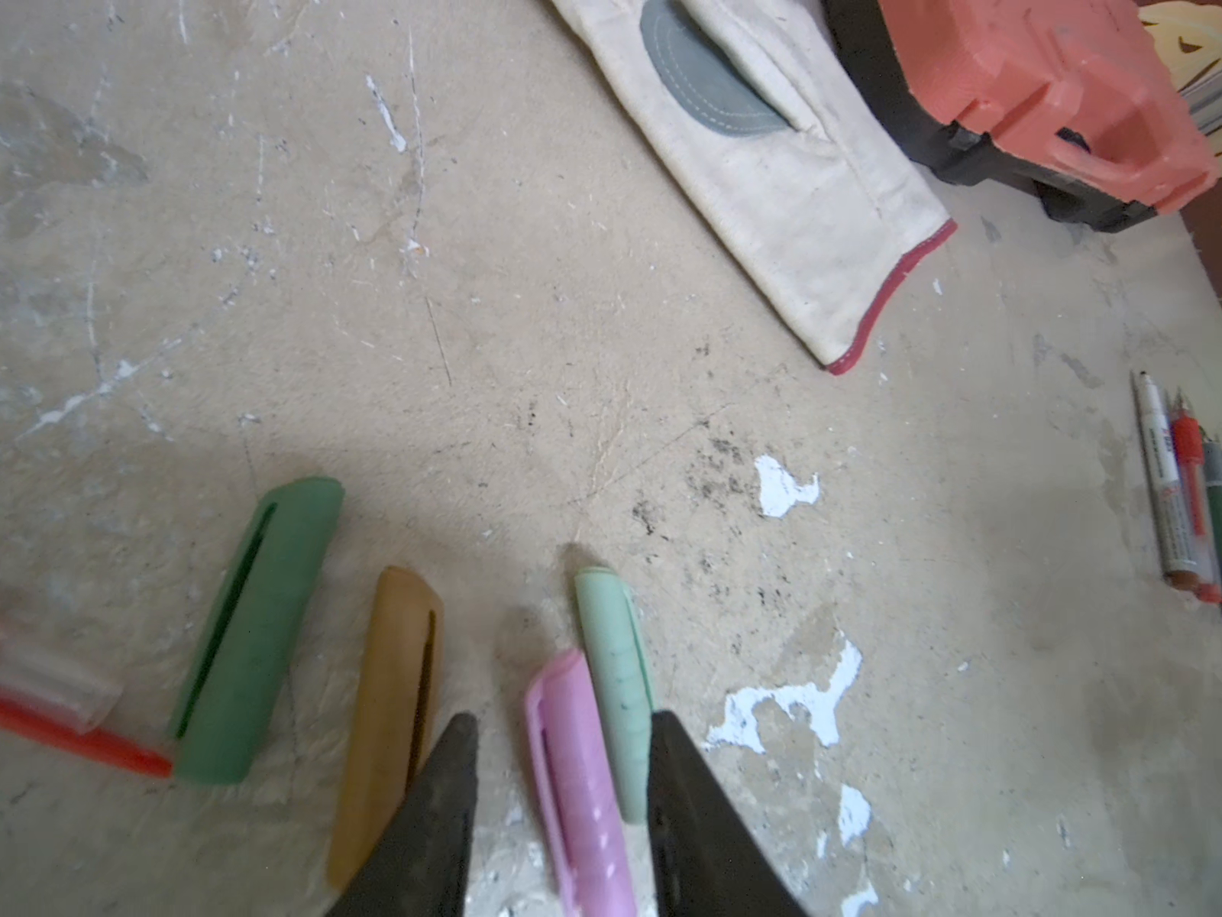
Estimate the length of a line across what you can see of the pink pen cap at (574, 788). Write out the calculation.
Real size ≈ 1.9 cm
Opposite edges: (536, 797), (613, 780)
Size in the image = √((613 - 536)² + (797 - 780)²) = 79 px
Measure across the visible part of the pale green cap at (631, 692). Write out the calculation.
Real size ≈ 1.5 cm
Opposite edges: (597, 700), (652, 688)
Size in the image = √((652 - 597)² + (700 - 688)²) = 56 px
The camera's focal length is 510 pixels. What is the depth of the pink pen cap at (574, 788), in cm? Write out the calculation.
Distance from the camera = focal length · real size / size in the image = 510 · 1.9 / 79 = 12.3 cm
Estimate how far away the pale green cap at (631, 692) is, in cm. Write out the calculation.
Distance from the camera = focal length · real size / size in the image = 510 · 1.5 / 56 = 13.7 cm
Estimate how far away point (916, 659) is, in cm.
18.8
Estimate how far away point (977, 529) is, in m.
0.22
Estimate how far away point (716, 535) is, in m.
0.17
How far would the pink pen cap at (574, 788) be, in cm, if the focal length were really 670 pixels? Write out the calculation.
Distance from the camera = focal length · real size / size in the image = 670 · 1.9 / 79 = 16.1 cm
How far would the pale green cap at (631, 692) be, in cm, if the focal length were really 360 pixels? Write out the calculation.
Distance from the camera = focal length · real size / size in the image = 360 · 1.5 / 56 = 9.6 cm
